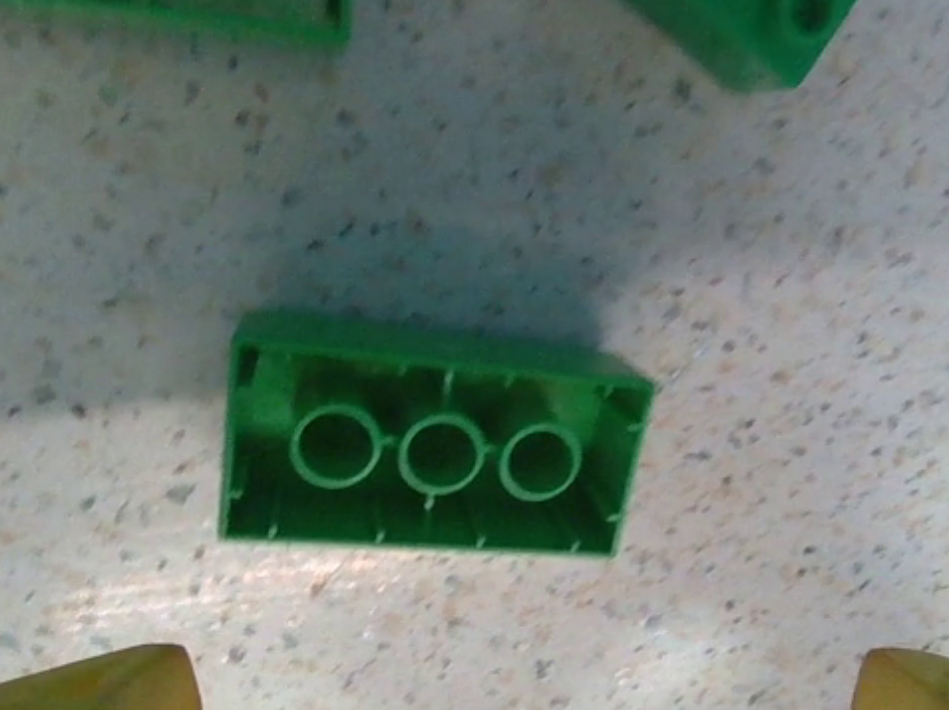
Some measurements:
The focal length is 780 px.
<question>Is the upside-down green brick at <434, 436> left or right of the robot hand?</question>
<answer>Left.</answer>
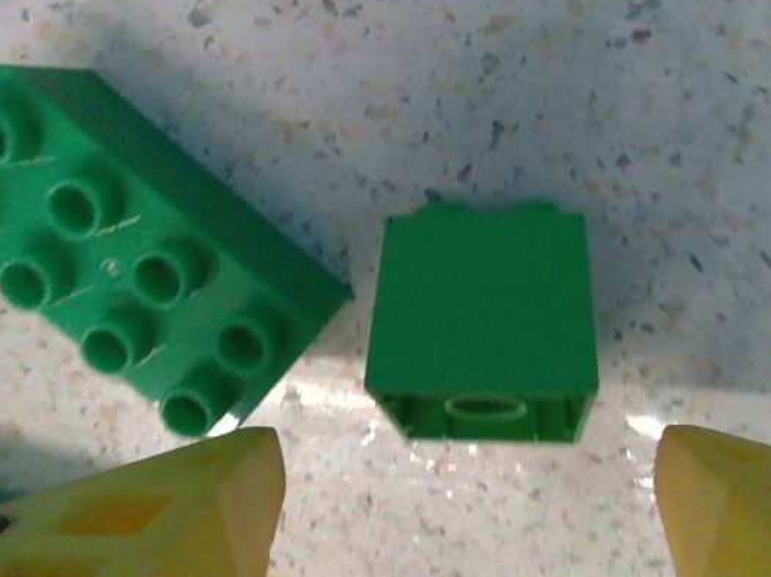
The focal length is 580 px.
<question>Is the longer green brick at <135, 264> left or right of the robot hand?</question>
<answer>Left.</answer>
